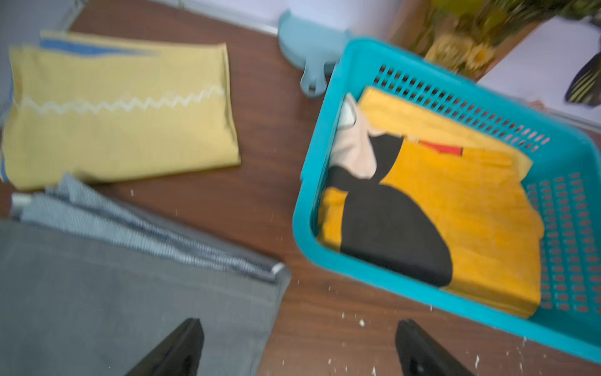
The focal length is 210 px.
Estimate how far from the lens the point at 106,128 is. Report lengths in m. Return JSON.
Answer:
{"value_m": 0.261}
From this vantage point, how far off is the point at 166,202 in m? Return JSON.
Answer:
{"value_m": 0.250}
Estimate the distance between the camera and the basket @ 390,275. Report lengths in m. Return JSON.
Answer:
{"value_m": 0.167}
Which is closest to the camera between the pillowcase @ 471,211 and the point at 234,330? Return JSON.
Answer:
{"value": "point at 234,330"}
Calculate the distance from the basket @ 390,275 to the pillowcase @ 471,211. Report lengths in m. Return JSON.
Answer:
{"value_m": 0.195}
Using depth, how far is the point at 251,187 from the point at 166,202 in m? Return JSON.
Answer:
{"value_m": 0.101}
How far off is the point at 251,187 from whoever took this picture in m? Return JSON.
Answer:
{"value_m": 0.278}
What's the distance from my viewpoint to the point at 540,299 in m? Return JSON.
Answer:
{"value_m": 0.253}
